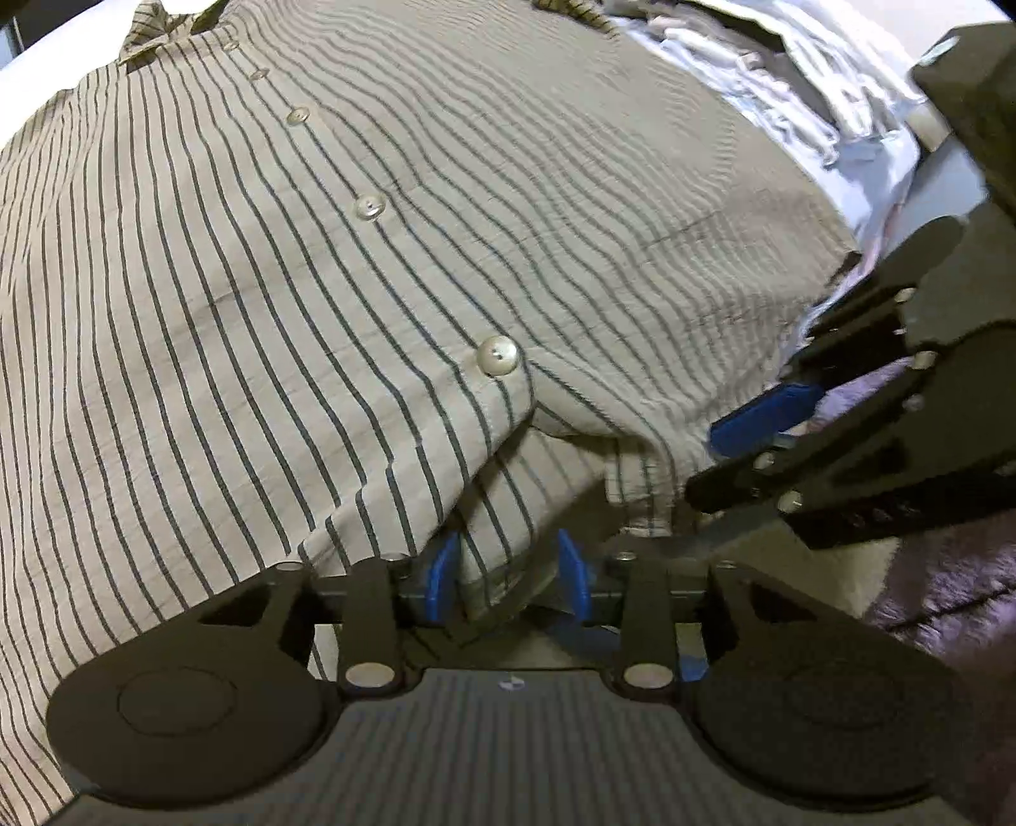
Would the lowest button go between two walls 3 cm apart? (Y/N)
Y.
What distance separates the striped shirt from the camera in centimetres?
20.9 cm.
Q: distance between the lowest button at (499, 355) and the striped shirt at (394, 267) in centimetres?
6.7 cm.
